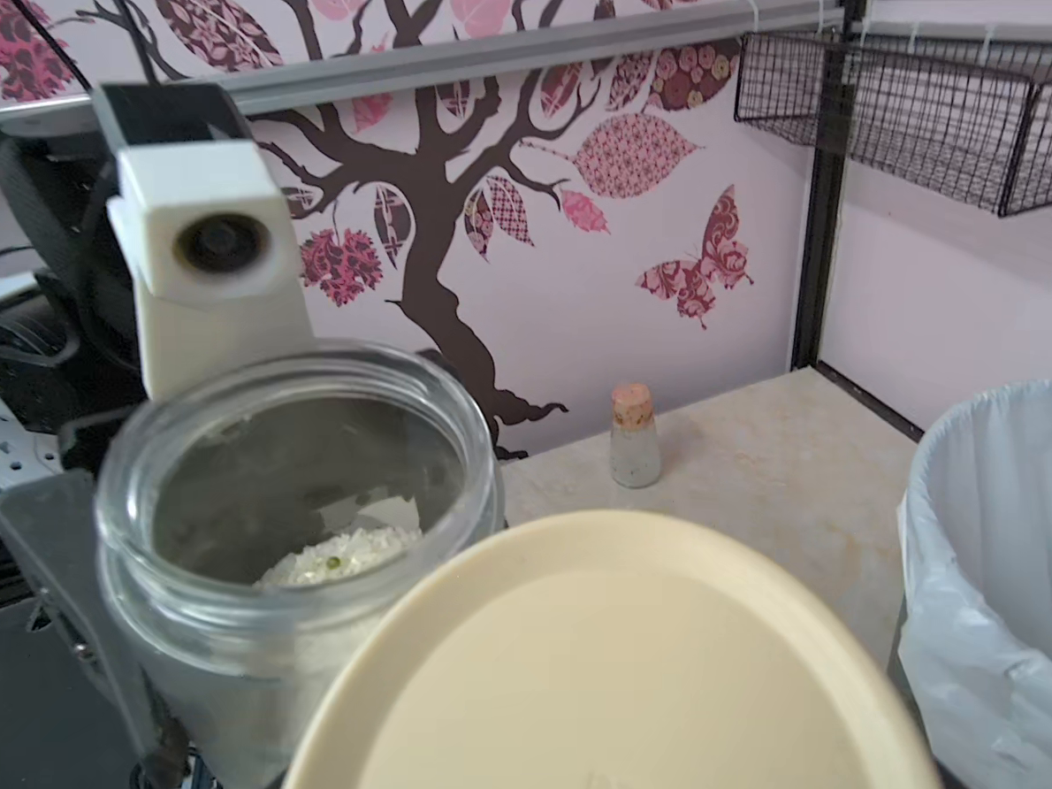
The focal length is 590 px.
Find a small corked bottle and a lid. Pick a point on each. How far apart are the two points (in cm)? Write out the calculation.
Small corked bottle: at (636, 462), depth ≈ 71.8 cm
Lid: at (613, 778), depth ≈ 7.2 cm
Gap in the image plane ≈ 3.1 cm
Depth gap = 71.8 - 7.2 = 64.6 cm
Straight-line distance = √(gap in the image plane² + depth gap²) = √(3.1² + 64.6²) = 64.7 cm
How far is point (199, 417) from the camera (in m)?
0.139
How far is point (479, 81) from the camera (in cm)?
61.9
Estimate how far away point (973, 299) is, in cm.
68.0
